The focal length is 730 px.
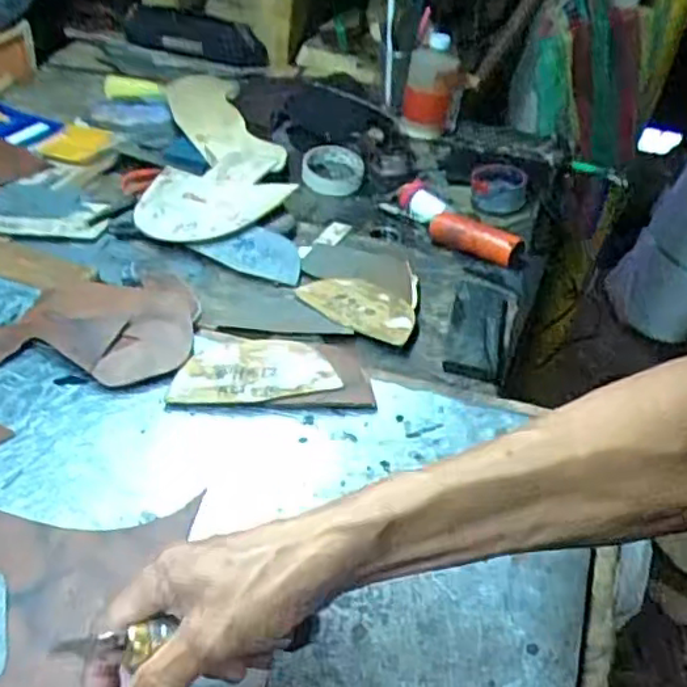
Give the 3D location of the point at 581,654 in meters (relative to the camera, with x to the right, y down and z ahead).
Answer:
(0.149, 0.195, 0.460)

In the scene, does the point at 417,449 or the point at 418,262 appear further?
the point at 418,262

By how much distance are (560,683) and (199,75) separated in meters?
1.048

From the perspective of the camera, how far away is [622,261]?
205.3 centimetres

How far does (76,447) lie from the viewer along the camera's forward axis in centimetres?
58.0

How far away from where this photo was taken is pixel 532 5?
4.086ft

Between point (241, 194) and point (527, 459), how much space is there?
0.622 metres

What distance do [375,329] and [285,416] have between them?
168 millimetres

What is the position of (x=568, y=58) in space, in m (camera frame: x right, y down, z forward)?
(0.352, -0.446, 1.150)

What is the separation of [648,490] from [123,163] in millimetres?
810

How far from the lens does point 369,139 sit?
1.092 metres

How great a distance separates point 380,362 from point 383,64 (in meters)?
0.752

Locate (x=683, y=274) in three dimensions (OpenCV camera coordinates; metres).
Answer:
(0.962, -0.195, 2.077)

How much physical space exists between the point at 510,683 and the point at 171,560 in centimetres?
22.7

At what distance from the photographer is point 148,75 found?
3.906 ft

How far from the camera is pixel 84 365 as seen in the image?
0.635 metres

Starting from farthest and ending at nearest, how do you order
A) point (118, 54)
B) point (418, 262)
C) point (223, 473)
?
point (118, 54) → point (418, 262) → point (223, 473)

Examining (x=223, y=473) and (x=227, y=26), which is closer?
(x=223, y=473)

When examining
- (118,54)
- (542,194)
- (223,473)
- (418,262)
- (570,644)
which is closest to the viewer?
(570,644)

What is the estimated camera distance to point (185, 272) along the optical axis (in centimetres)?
81.0

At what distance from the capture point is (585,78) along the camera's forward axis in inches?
47.65

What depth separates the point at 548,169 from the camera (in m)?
1.038

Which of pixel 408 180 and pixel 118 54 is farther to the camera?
pixel 118 54
